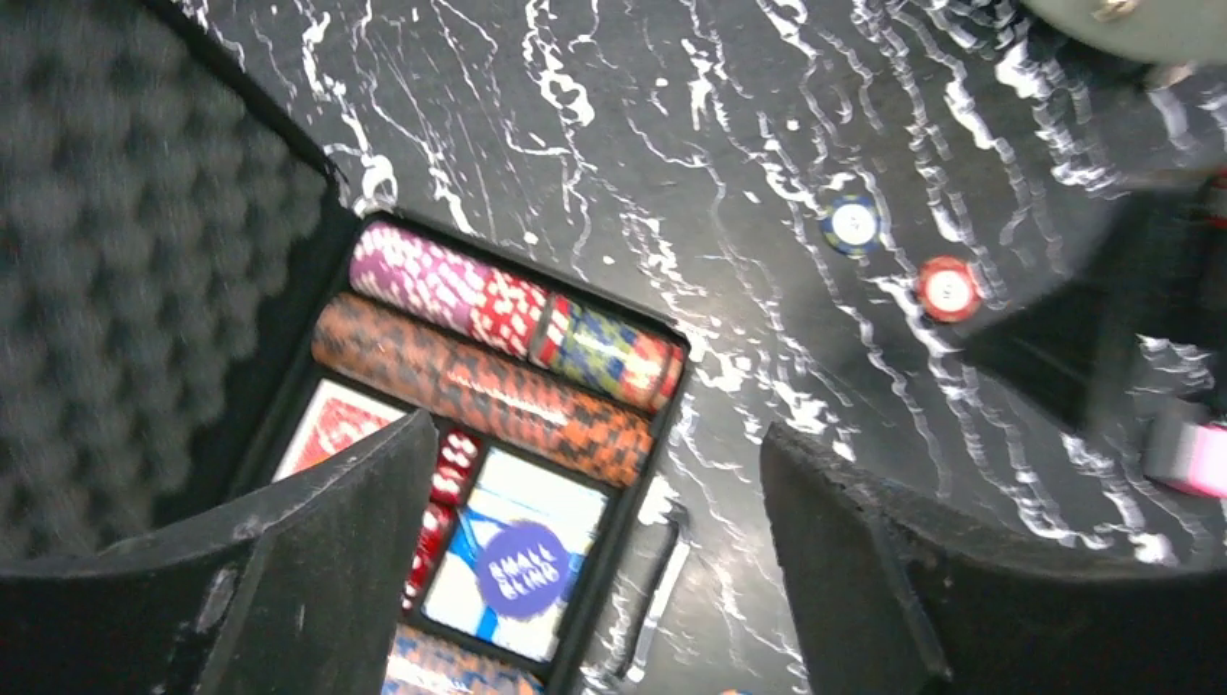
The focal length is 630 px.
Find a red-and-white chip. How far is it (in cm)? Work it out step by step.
Position in the image: (948, 290)
Edge pixels: (934, 258), (960, 321)
Size in pixels = √((960 − 934)² + (321 − 258)²) = 68 px
Physical size ≈ 4.4 cm
Distance from the camera = focal length × physical size / size in pixels = 630 × 4.4 / 68 = 40.8 cm
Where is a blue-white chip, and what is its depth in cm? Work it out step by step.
Position in the image: (850, 223)
Edge pixels: (850, 196), (850, 255)
Size in pixels = 255 − 196 = 59 px
Physical size ≈ 4.0 cm
Distance from the camera = focal length × physical size / size in pixels = 630 × 4.0 / 59 = 42.7 cm
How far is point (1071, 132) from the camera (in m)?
0.431
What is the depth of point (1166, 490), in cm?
39.7
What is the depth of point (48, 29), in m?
0.186
